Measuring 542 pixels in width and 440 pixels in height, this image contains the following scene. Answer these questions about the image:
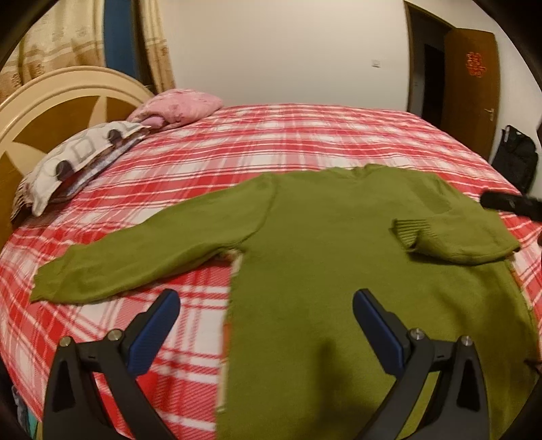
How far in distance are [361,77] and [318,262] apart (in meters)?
2.220

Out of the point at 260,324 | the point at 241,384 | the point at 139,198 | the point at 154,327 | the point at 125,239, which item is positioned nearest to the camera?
the point at 154,327

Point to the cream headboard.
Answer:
[51,101]

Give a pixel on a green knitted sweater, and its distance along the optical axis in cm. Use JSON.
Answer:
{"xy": [332, 243], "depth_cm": 20.8}

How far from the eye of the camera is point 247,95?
1.581 meters

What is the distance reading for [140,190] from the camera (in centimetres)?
36.2

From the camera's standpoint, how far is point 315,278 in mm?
178

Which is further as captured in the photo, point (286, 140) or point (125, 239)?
point (286, 140)

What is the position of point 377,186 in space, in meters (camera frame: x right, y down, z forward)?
(0.181, -0.071, 0.292)

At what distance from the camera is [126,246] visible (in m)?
0.228

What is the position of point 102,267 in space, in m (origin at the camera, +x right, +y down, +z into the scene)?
(-0.206, 0.047, 0.199)

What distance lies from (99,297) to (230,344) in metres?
0.163

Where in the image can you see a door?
(471,84)

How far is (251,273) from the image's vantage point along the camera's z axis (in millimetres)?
185

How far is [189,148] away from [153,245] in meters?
0.379

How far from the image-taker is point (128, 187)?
37.9 centimetres

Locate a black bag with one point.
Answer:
[517, 159]

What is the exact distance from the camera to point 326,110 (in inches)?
34.31

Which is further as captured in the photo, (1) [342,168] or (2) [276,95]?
(2) [276,95]

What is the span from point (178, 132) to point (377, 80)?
205.5 cm

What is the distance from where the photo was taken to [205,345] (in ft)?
0.468
